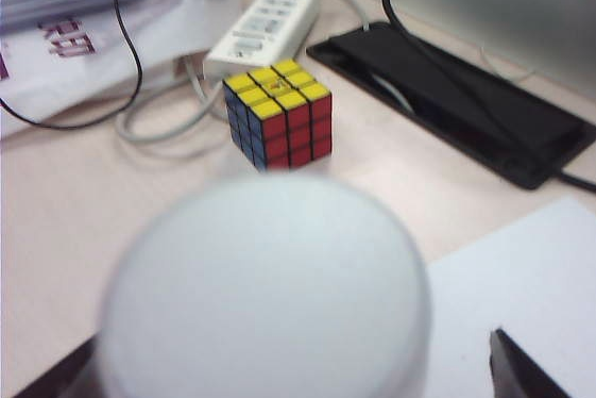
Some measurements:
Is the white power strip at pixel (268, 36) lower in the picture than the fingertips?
No.
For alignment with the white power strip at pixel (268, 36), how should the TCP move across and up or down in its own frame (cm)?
The alignment correction needed for the white power strip at pixel (268, 36) in the gripper frame is 6.8 centimeters left and 5.9 centimeters down.
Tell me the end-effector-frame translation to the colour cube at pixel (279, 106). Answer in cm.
The hand-frame displacement from the fingertips to the colour cube at pixel (279, 106) is 4.0 centimeters left, 6.4 centimeters down and 22.7 centimeters forward.
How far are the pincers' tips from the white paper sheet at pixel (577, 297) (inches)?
Approximately 9.5 inches.
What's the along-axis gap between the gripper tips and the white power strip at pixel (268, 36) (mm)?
354 millimeters ahead.
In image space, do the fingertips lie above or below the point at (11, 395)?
In the frame, the fingertips are above the point at (11, 395).
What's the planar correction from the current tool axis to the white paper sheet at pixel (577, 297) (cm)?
To center the white paper sheet at pixel (577, 297) on the tool axis, the gripper moves 14.1 centimeters right and 14.1 centimeters down.
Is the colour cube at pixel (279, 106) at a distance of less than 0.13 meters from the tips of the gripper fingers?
No.
